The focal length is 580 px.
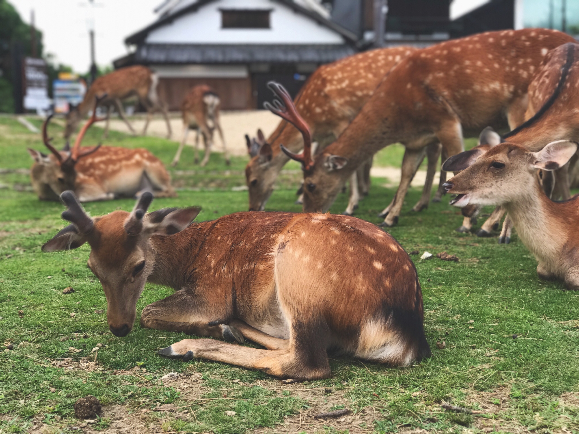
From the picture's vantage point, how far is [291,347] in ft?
9.23

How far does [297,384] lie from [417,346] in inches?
24.5

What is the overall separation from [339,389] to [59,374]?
51.9 inches

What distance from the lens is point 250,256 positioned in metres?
3.33

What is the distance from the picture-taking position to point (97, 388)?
103 inches

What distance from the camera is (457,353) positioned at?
9.77 ft

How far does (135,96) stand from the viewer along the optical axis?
18.4 meters

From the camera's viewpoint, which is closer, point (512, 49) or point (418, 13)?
point (512, 49)

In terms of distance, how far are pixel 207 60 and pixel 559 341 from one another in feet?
79.9

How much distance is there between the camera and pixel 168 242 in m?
3.56

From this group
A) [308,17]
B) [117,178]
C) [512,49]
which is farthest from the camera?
[308,17]

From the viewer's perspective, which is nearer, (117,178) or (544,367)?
(544,367)

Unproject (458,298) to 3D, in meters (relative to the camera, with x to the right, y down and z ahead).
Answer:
(1.12, 0.54, 3.86)

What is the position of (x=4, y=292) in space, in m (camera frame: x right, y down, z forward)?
(-1.95, 0.51, 3.96)

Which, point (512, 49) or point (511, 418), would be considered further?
point (512, 49)

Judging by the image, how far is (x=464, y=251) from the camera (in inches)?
203

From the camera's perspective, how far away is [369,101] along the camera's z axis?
662 centimetres

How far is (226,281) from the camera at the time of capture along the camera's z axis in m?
3.37

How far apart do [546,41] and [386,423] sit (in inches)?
201

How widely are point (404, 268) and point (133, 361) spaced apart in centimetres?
146

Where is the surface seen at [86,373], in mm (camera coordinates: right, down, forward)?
(-969, 750, 2777)

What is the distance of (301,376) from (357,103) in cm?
550

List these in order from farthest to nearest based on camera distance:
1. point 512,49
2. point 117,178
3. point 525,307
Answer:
point 117,178 → point 512,49 → point 525,307
